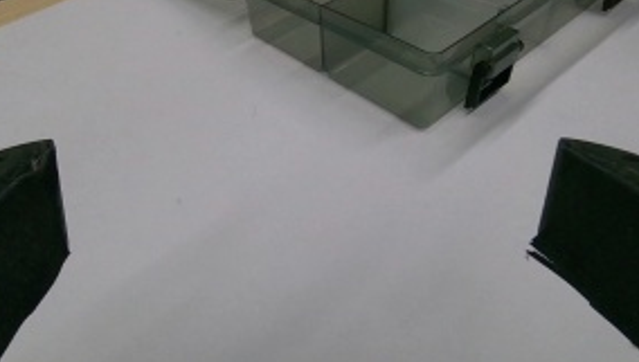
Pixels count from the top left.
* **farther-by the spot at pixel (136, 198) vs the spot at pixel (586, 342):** 2in
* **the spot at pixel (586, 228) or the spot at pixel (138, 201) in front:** the spot at pixel (586, 228)
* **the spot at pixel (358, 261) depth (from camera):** 7in
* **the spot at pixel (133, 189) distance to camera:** 8in
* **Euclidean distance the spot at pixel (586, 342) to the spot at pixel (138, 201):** 7in
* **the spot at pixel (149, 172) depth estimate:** 8in
